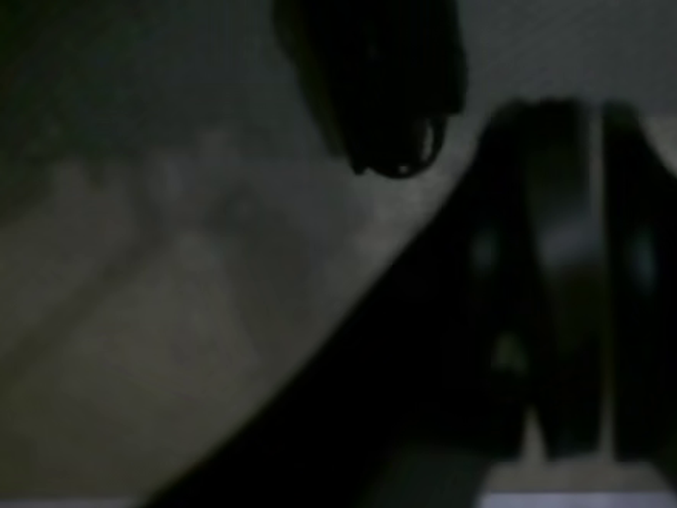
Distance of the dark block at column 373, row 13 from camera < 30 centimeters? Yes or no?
no
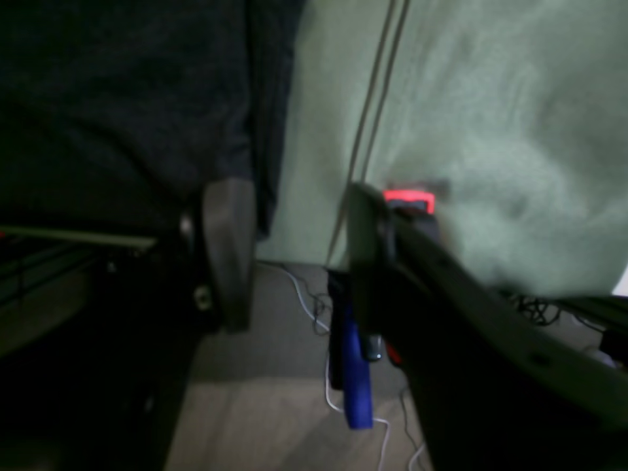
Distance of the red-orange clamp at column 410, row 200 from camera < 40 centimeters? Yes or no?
yes
